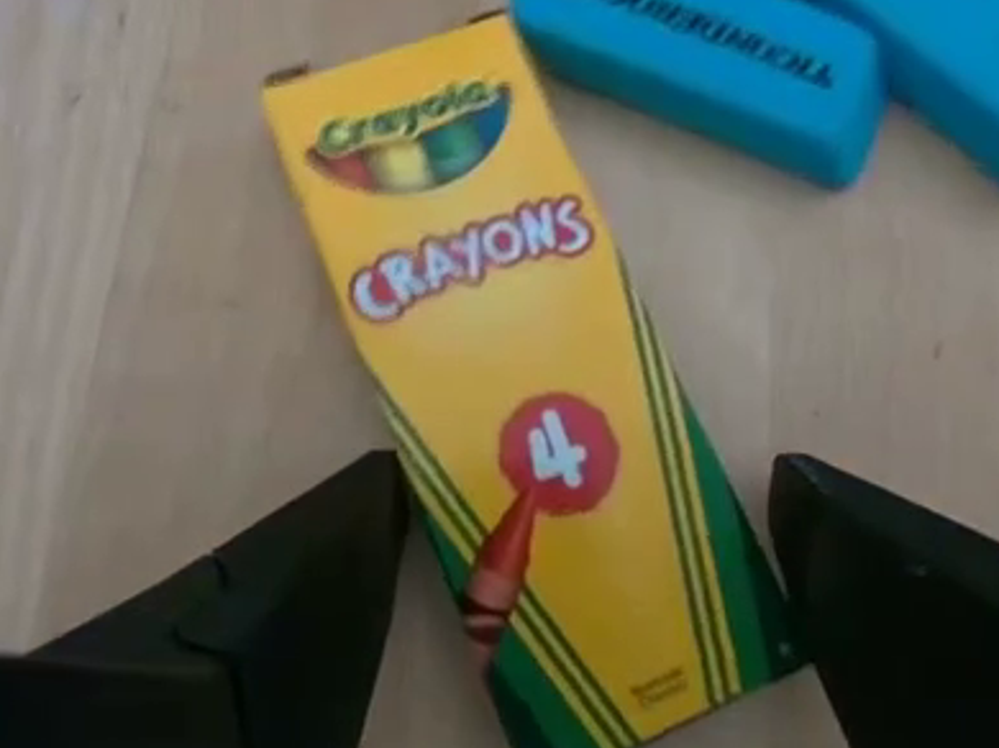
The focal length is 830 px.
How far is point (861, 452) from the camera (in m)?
0.103
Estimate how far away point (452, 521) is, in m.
0.097
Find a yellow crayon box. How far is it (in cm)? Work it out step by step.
Position in the image: (598, 554)
Opposite edges: (394, 51), (669, 728)
Size in the image = √((669 − 394)² + (728 − 51)²) = 731 px
Real size ≈ 8.9 cm
Depth = focal length × real size / size in the image = 830 × 8.9 / 731 = 10.1 cm
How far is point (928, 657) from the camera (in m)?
0.073
